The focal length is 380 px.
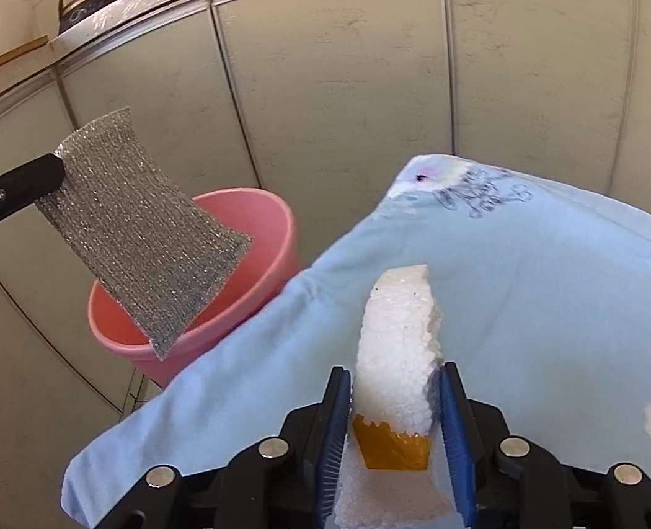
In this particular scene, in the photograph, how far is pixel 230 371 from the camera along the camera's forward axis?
24.1 cm

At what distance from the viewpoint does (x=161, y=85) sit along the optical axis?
0.633 m

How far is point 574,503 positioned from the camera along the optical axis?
54 mm

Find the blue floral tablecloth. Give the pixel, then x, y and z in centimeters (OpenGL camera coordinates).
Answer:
(547, 302), at (15.0, -2.6, -22.6)

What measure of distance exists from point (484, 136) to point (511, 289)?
21.22 inches

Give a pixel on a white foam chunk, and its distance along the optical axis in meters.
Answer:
[400,339], 0.119 meters

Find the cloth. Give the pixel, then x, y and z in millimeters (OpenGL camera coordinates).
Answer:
[144,235], at (-102, 16, -195)

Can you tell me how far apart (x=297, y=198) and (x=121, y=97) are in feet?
1.460

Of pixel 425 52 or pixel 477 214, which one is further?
pixel 425 52

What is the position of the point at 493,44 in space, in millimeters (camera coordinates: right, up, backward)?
(282, 399, -551)

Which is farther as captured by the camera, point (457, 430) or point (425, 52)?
point (425, 52)

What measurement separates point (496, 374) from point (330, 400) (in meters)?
0.143

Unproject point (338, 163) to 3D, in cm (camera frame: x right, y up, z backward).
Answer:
(2.2, 20.0, -74.0)

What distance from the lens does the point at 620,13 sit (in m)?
0.445

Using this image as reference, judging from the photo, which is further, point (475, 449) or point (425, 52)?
point (425, 52)

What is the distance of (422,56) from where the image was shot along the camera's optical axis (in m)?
0.584

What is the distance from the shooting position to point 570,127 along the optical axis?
0.632 m

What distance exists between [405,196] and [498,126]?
46.3 cm

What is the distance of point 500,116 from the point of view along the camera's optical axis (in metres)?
0.643

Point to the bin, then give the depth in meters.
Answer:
(260, 240), 0.440 meters

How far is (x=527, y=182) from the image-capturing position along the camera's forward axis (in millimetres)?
304
